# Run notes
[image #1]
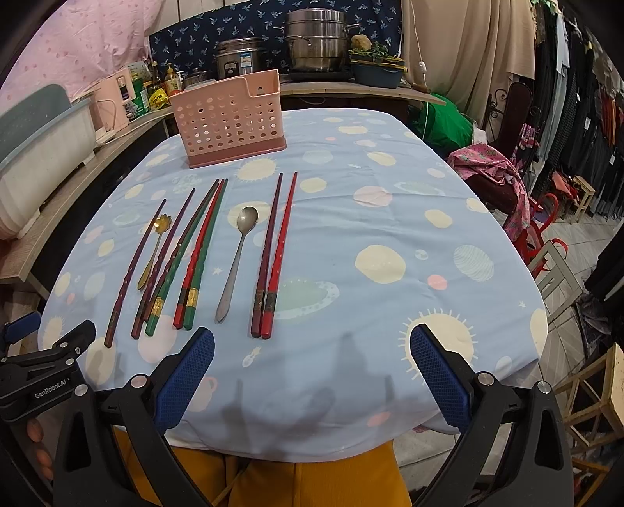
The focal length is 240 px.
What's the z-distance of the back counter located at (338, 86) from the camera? 28.6 inches.
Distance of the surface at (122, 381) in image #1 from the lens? 5.8 inches.
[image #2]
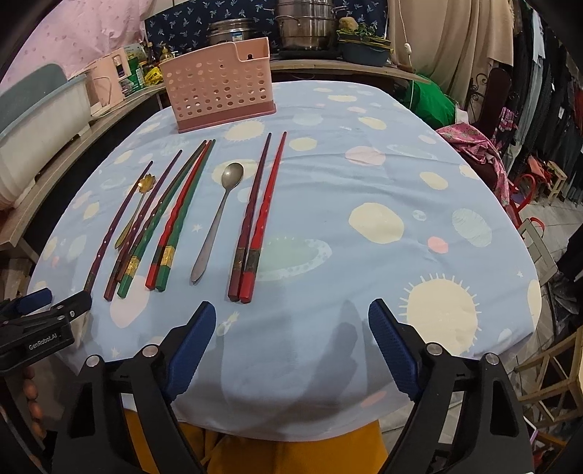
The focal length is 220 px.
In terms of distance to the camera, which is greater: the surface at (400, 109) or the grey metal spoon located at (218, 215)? The surface at (400, 109).
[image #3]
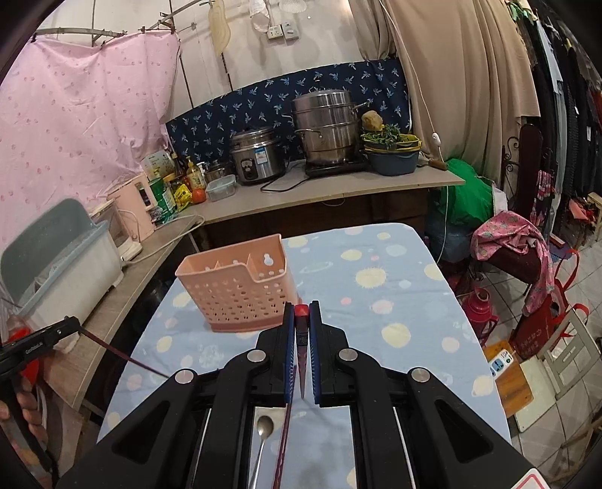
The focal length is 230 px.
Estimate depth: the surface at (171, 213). 37.6 inches.
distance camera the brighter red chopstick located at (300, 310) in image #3 4.6 inches.
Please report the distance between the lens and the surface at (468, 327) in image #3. 11.5 inches.
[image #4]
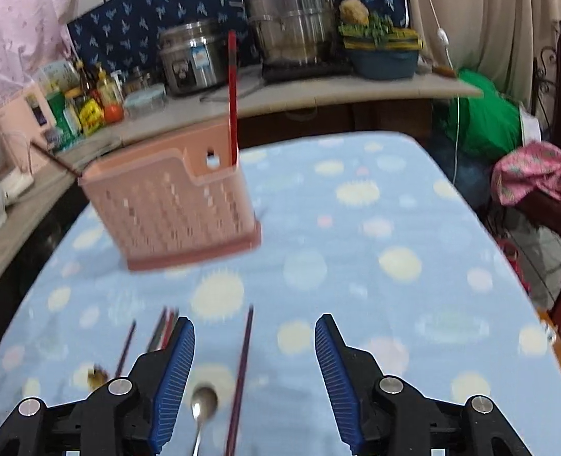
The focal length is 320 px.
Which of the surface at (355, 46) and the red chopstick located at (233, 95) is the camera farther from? The surface at (355, 46).
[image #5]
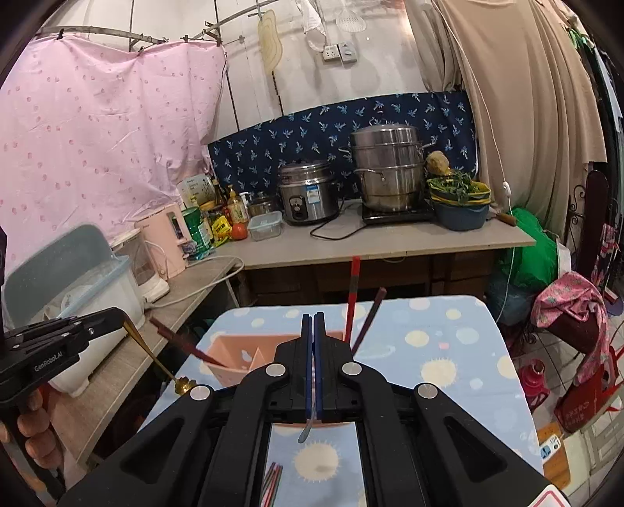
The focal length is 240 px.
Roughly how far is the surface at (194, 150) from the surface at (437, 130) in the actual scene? 49.0 inches.
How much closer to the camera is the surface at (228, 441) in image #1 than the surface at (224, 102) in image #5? 40.2 inches.
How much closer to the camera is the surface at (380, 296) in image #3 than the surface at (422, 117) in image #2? 16.4 inches.
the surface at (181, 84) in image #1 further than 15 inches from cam Yep.
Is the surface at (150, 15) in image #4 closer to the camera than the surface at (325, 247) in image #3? Nope.
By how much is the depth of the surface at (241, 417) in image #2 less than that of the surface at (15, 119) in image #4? 20.0 inches.
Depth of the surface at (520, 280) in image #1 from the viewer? 7.6 inches.
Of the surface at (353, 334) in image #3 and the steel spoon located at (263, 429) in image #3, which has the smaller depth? The steel spoon located at (263, 429) in image #3.
